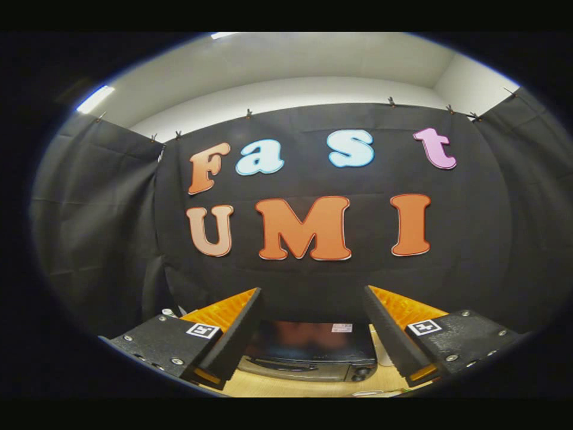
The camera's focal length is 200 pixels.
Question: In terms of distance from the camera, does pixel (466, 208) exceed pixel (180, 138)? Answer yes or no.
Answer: no

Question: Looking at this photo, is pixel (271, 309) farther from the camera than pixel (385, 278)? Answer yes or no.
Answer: yes

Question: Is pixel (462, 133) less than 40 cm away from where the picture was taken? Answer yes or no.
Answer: no

